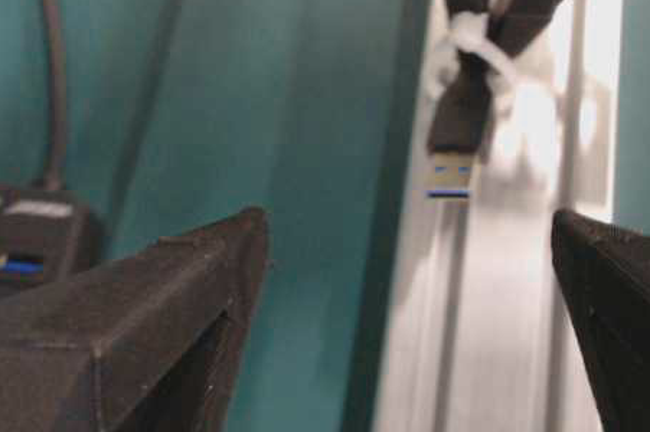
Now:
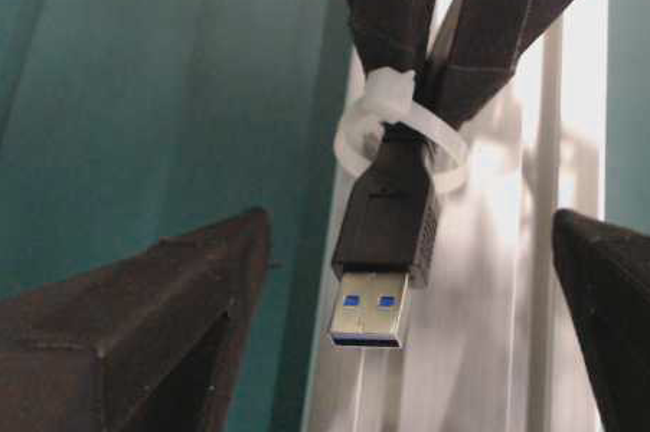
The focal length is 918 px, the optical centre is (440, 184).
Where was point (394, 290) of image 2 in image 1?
[467, 163]
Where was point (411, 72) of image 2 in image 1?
[483, 14]
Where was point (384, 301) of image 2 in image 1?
[461, 169]
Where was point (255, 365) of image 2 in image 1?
[353, 241]
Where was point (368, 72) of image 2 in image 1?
[453, 16]
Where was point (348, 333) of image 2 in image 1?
[439, 190]
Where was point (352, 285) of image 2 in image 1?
[440, 160]
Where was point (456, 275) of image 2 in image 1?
[503, 174]
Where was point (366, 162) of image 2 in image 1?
[444, 88]
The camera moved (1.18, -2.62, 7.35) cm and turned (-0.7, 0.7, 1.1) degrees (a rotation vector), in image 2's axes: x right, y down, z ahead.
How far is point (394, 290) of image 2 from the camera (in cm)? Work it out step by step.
Same point in image 1: (467, 163)
Lens distortion: small
With the camera's turn undone = (467, 163) rotated by (0.7, -0.7, -1.1) degrees = (455, 151)
Shift in y = 151 − 290 = -139 px
Pixels from centre = 151 − 184 = -33 px
Depth = (focal length × move down − pixels from centre × move ahead) ÷ shift = (918 × (-2.62) − (-33) × 7.35) ÷ (-139) = (-2405.16 − (-242.55)) ÷ (-139) = -2162.61 ÷ (-139) = 15.6 cm
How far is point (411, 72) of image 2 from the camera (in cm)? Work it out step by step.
Same point in image 1: (483, 14)
Lens distortion: small
With the camera's turn undone = (483, 14) rotated by (0.7, -0.7, -1.1) degrees = (468, 2)
Shift in y = 2 − 72 = -70 px
Pixels from centre = 2 − 184 = -182 px
Depth = (focal length × move down − pixels from centre × move ahead) ÷ shift = (918 × (-2.62) − (-182) × 7.35) ÷ (-70) = (-2405.16 − (-1337.7)) ÷ (-70) = -1067.46 ÷ (-70) = 15.2 cm
